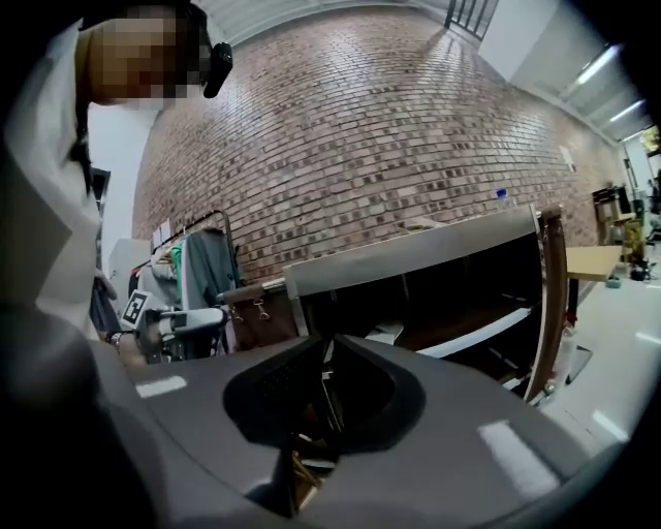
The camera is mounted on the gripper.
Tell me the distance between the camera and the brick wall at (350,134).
79.0 centimetres.
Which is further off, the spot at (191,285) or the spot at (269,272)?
The spot at (269,272).
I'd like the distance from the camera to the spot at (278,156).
88.0 centimetres.
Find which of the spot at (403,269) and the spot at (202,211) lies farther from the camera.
The spot at (202,211).
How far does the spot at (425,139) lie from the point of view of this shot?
70.7 centimetres.
